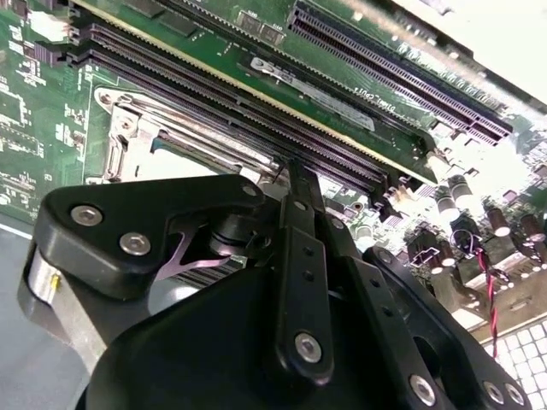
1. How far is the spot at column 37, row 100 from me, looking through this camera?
Depth: 6.0 in.
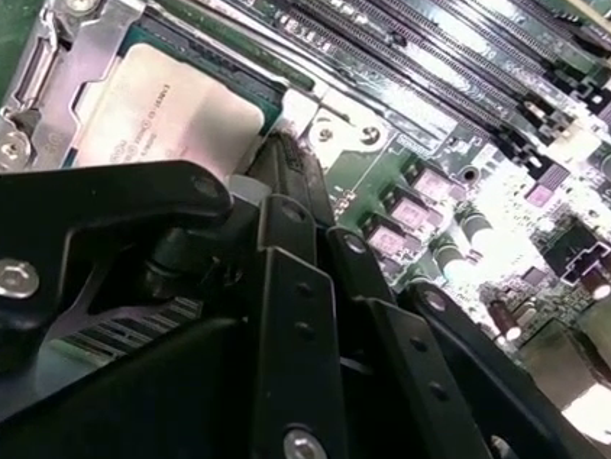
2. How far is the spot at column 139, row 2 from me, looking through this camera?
Depth: 5.1 in.
